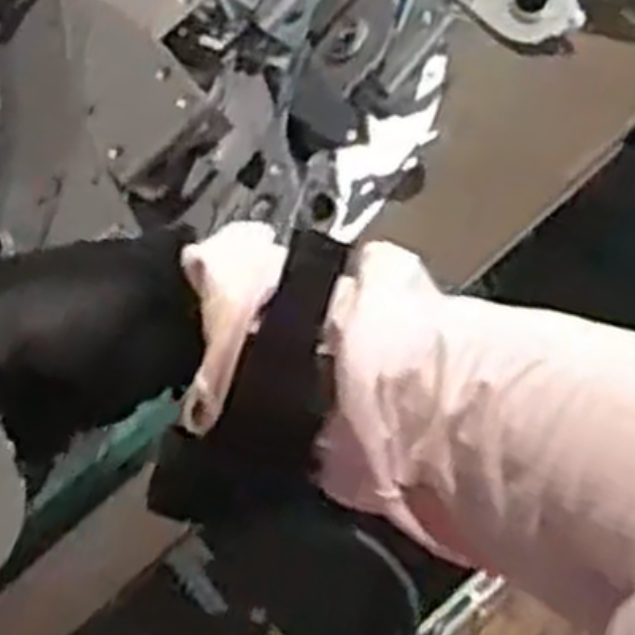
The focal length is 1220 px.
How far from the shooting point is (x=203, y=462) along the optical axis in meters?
1.36

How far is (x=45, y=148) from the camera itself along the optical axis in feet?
2.02

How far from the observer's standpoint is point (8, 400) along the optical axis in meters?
0.39

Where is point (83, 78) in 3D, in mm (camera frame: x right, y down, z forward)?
(-122, -124, 619)

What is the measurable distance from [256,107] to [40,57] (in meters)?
0.13

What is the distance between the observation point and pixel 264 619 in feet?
4.43

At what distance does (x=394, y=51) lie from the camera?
745 millimetres

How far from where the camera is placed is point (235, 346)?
38.5 centimetres

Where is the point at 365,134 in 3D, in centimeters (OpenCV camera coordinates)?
(3.0, -11.6, 77.3)

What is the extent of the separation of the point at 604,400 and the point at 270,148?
1.214 ft

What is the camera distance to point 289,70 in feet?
2.25

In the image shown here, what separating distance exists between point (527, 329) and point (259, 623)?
3.352 ft

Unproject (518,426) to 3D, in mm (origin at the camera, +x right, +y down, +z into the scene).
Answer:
(57, 31, 367)

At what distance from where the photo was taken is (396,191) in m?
0.77

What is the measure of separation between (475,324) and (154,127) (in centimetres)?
27.5

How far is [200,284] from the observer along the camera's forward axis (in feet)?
1.24
